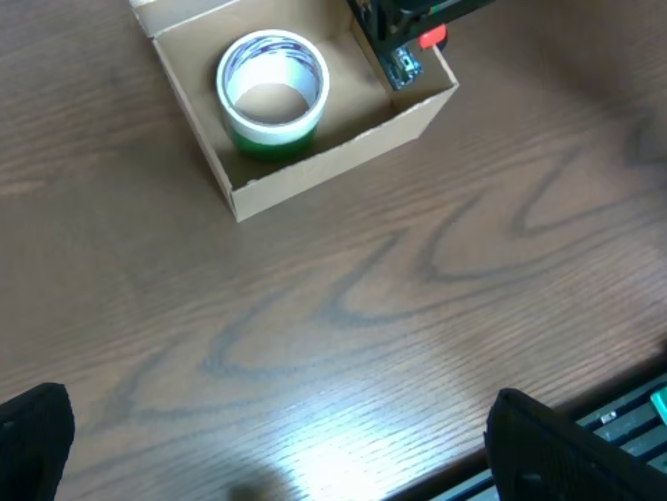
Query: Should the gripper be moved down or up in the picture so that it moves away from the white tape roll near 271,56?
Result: Down.
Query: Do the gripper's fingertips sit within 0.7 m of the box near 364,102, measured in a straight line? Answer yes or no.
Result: Yes.
